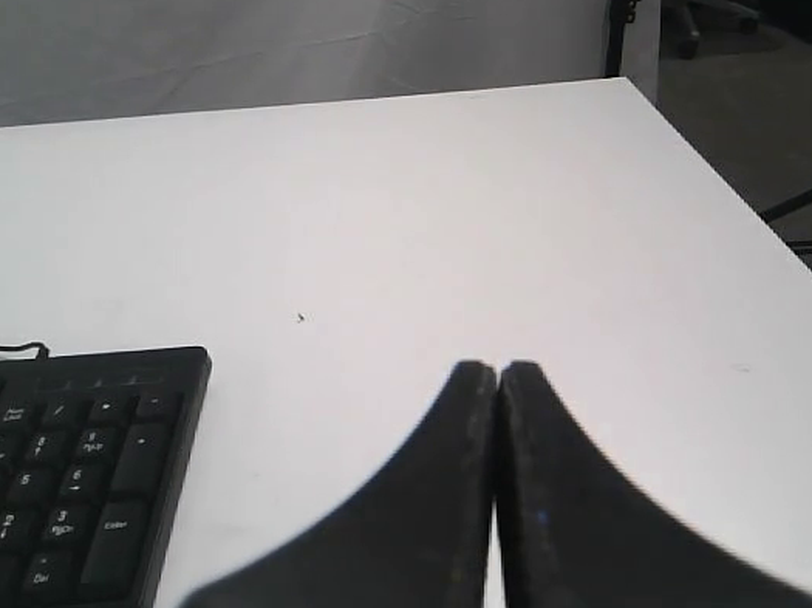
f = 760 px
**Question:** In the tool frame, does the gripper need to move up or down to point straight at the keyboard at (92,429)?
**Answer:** Down.

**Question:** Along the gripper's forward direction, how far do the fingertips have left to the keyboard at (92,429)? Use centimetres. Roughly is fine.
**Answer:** 17 centimetres.

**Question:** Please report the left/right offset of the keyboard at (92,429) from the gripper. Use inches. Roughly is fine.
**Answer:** Left: 6 inches.

